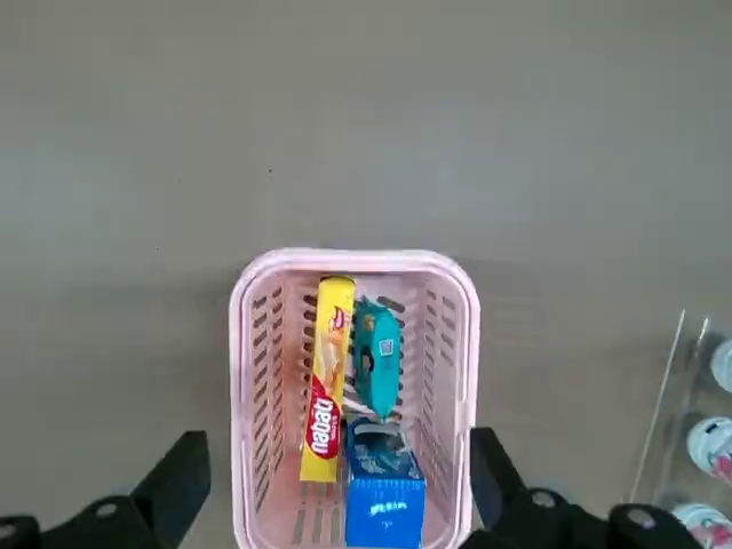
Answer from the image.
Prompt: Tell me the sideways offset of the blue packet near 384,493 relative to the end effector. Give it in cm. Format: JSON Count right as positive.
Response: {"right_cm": 2.1}

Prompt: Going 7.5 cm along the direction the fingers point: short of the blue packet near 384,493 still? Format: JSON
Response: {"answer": true}

